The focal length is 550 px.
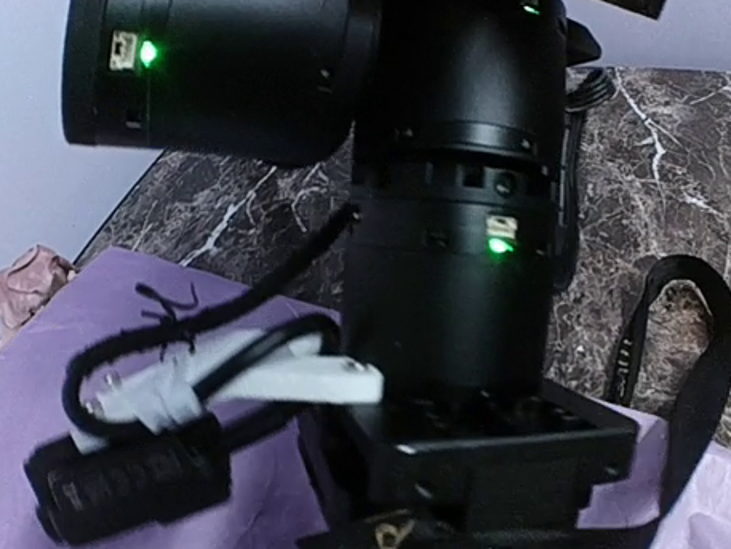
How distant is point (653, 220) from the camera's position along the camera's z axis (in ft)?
1.074

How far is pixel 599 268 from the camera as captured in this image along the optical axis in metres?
0.310

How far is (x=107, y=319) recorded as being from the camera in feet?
0.836

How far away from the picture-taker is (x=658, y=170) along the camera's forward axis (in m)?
0.362

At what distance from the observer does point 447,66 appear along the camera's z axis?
112 millimetres

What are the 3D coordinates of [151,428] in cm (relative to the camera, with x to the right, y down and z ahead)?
(-4.8, 3.4, 11.3)

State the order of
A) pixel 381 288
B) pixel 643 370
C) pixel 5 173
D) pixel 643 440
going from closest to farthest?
pixel 381 288
pixel 643 440
pixel 643 370
pixel 5 173

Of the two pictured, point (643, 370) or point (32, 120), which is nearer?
point (643, 370)

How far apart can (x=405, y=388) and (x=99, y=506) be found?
7.5cm

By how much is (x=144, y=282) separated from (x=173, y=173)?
270 mm

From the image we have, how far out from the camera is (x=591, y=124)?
422 mm

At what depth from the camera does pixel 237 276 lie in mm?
384

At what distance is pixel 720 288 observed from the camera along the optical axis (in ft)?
0.889

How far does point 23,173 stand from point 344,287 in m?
0.432

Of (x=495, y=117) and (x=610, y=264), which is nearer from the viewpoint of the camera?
(x=495, y=117)

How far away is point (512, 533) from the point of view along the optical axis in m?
0.105

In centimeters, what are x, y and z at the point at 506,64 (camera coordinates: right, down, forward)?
(3.1, -4.6, 11.2)

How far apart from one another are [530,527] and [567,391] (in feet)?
0.128

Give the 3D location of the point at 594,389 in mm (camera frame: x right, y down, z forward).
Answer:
(115, 57, 255)

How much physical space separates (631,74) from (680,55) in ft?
0.408

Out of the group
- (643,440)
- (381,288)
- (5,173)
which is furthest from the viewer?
(5,173)

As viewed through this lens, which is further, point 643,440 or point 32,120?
point 32,120

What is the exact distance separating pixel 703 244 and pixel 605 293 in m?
0.082
